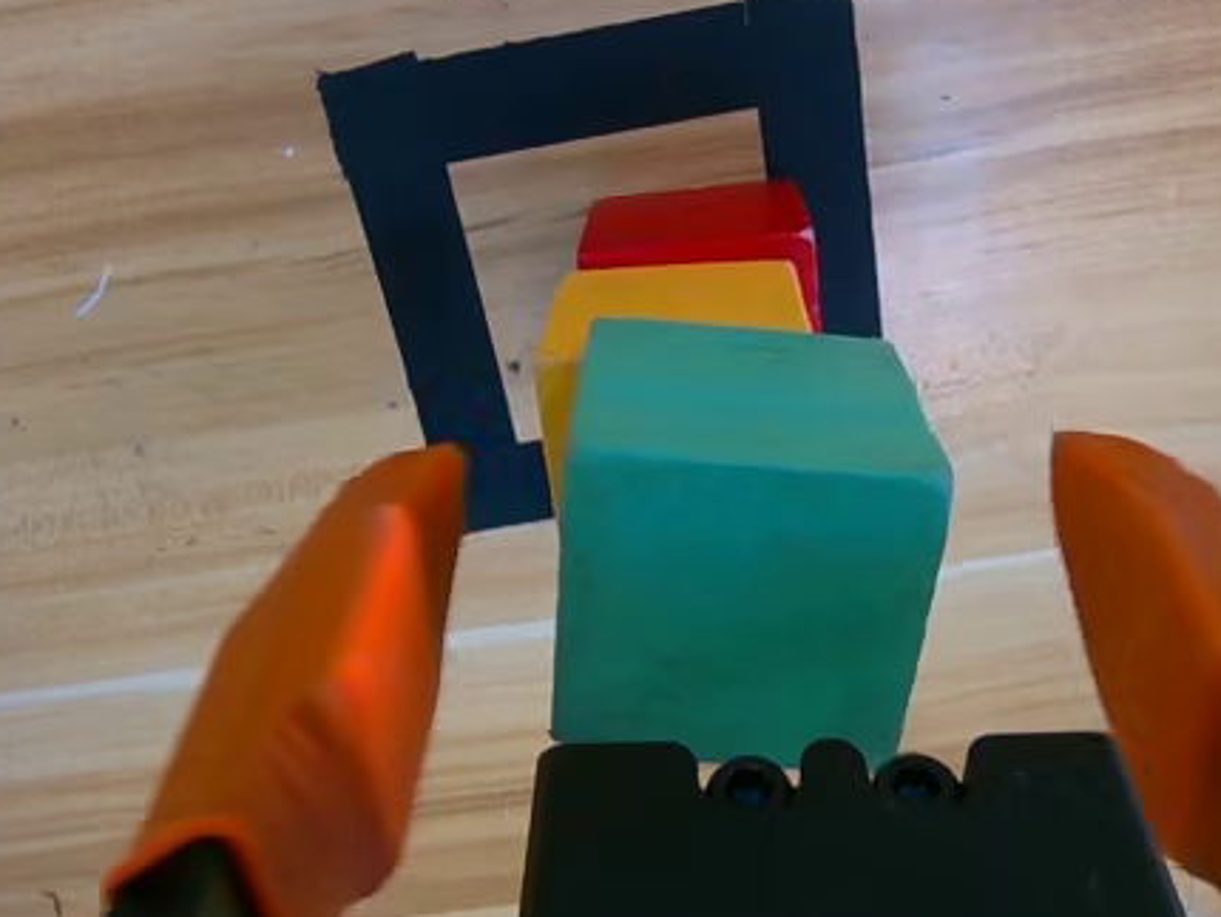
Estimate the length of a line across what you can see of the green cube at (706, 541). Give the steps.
Real span ≈ 3.6 cm
Edges: (560, 530), (939, 561)
Span in the image = √((939 − 560)² + (561 − 530)²) = 380 px
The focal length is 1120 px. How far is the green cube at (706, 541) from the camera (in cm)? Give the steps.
Depth = focal length × real span ÷ span in the image = 1120 × 3.6 ÷ 380 = 10.6 cm
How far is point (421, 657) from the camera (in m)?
0.115
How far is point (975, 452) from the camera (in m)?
0.249
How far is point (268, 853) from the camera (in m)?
0.084
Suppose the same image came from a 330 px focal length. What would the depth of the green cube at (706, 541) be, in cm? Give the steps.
Depth = focal length × real span ÷ span in the image = 330 × 3.6 ÷ 380 = 3.1 cm
